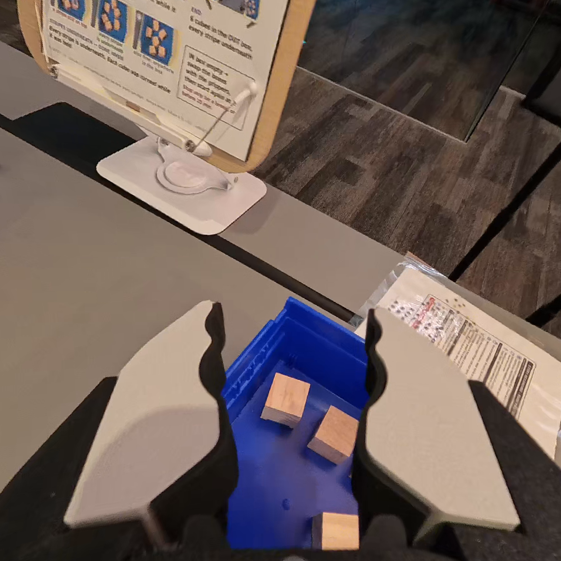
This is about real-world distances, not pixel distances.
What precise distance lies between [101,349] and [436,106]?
3.075 m

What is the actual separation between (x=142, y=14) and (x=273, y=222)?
272 mm

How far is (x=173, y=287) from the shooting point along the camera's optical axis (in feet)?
1.513

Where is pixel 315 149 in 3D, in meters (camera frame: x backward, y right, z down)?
(-2.133, 0.205, -0.708)

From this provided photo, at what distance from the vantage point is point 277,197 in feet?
2.016

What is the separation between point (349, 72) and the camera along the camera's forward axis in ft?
9.640

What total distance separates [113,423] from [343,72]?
3258 mm

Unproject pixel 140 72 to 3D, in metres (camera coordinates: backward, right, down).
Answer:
(-0.427, -0.148, -0.216)

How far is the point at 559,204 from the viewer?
220.3 centimetres

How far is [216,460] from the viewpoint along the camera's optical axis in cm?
6.5

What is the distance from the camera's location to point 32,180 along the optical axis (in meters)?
0.544

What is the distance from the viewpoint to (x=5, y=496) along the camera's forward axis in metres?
0.059

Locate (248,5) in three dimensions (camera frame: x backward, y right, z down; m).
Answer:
(-0.363, -0.027, -0.240)

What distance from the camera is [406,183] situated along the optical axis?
2065mm

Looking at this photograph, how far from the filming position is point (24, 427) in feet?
1.072
